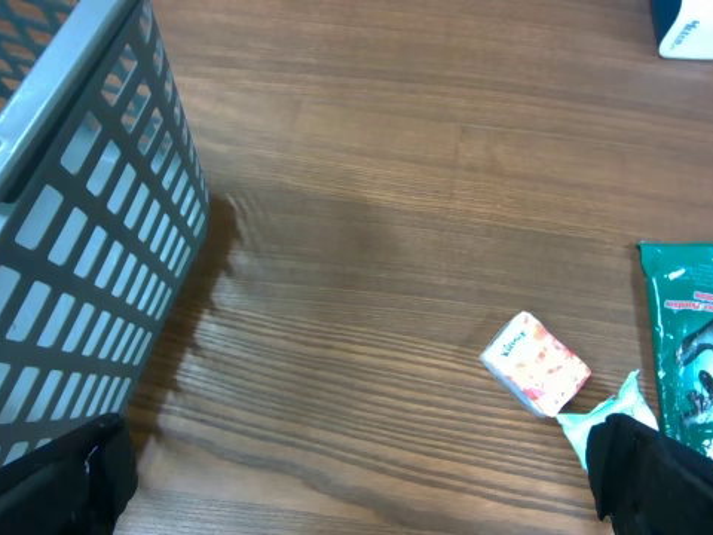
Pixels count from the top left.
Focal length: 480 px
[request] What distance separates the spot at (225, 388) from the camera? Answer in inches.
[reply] 16.1 in
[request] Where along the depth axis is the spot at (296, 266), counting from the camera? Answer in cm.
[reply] 44.2 cm
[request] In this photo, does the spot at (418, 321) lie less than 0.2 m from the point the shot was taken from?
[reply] no
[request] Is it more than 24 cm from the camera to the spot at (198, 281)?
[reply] yes
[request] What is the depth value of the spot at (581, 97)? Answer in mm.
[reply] 503 mm
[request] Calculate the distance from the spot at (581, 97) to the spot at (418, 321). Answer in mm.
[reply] 303 mm
